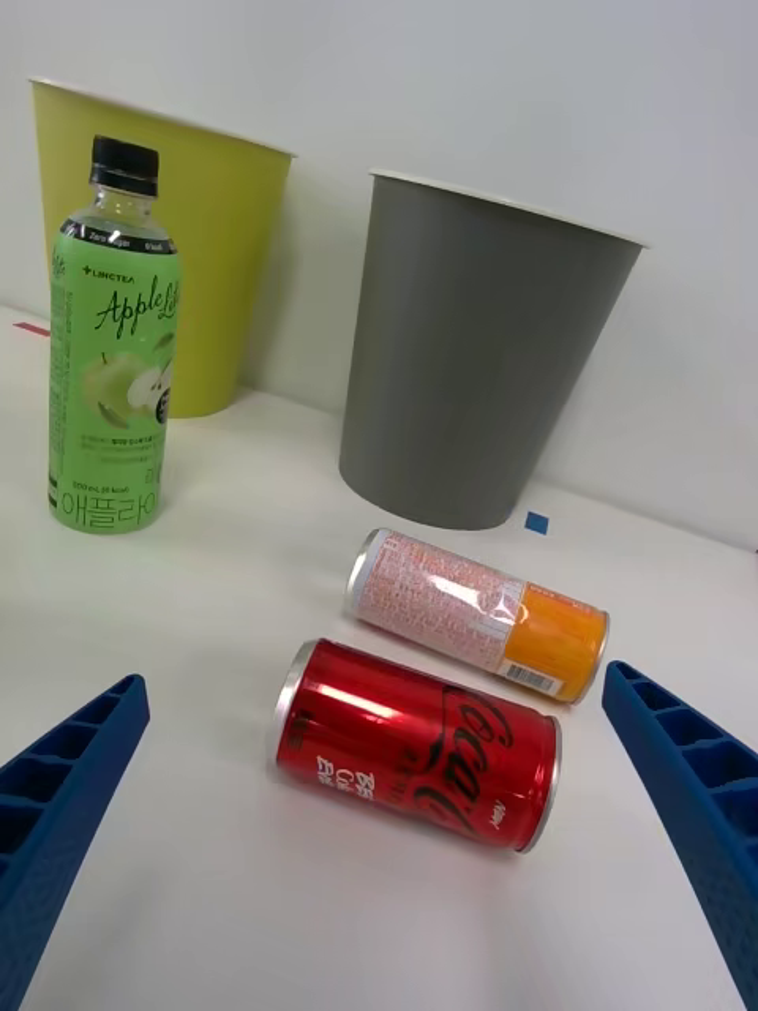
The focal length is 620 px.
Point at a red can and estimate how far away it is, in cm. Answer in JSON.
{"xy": [417, 743], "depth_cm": 22.3}
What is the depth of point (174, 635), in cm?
30.7
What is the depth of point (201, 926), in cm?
19.4
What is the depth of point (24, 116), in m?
0.62
